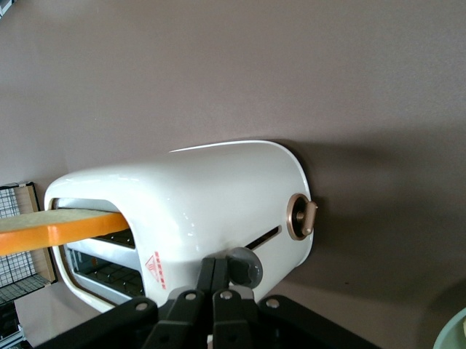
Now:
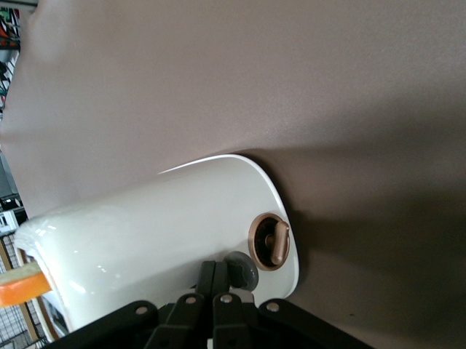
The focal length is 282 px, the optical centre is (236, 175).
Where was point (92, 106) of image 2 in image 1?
[106, 74]
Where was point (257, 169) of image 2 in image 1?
[291, 157]
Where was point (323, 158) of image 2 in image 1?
[349, 154]
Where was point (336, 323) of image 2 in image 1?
[333, 292]
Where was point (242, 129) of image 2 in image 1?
[276, 120]
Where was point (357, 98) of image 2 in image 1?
[388, 110]
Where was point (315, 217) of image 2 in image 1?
[331, 202]
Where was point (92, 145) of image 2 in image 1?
[96, 112]
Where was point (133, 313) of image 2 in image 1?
on the gripper
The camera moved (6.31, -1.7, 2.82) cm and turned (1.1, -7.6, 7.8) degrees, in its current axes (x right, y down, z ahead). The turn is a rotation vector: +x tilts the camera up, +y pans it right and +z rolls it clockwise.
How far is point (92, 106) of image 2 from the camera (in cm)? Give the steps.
In image 1: (106, 74)
Lens distortion: small
With the camera's turn undone = (106, 74) rotated by (-1.1, 7.6, -7.8) degrees = (138, 100)
Shift in x = 138 − 92 = 46 px
Pixels from centre = 138 − 236 = -98 px
Depth = (focal length × move right − pixels from centre × move ahead) / shift = (282 × 6.31 − (-98) × 2.82) / 46 = (1779.42 − (-276.36)) / 46 = 2055.78 / 46 = 44.7 cm
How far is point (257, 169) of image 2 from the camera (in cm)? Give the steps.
In image 1: (291, 157)
Lens distortion: small
With the camera's turn undone = (291, 157) rotated by (-1.1, 7.6, -7.8) degrees = (328, 152)
Shift in x = 328 − 257 = 71 px
Pixels from centre = 328 − 236 = 92 px
Depth = (focal length × move right − pixels from centre × move ahead) / shift = (282 × 6.31 − 92 × 2.82) / 71 = (1779.42 − 259.44) / 71 = 1519.98 / 71 = 21.4 cm
